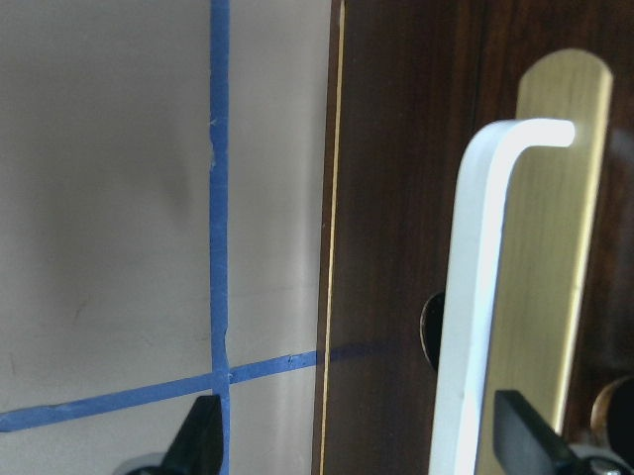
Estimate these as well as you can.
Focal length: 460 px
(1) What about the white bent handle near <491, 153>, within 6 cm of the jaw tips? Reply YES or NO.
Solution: NO
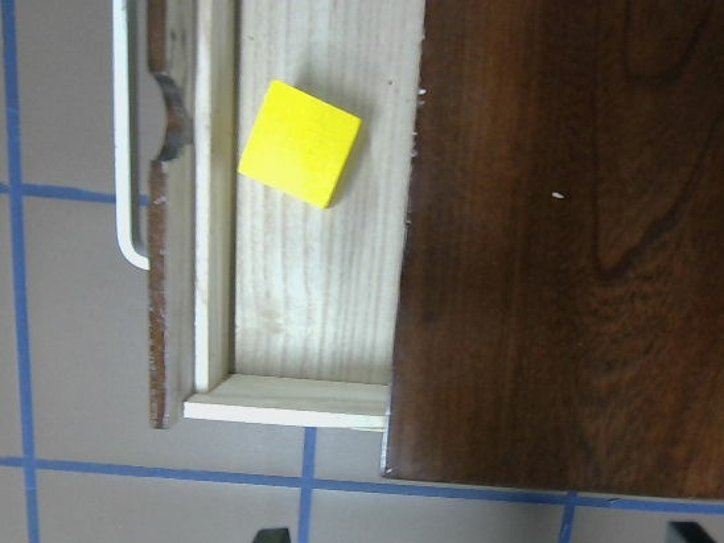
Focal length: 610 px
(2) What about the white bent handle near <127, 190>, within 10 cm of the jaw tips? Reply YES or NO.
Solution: NO
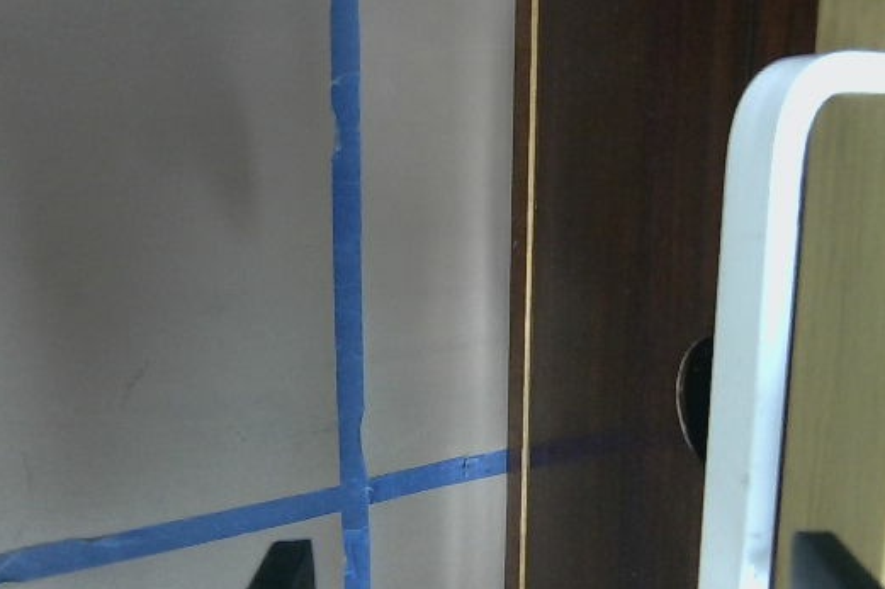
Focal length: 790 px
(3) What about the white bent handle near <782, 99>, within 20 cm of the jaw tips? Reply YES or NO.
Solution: YES
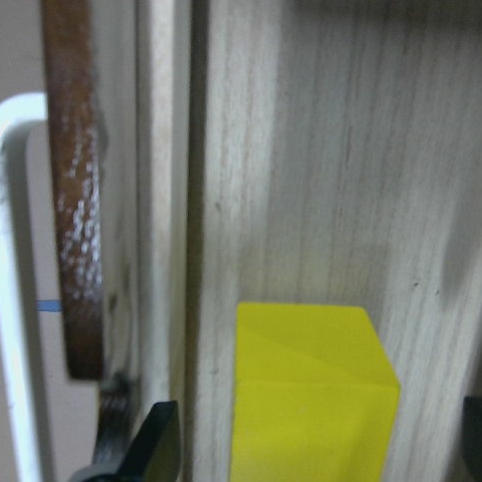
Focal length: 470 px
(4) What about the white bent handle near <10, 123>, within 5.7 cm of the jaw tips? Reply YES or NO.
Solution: NO
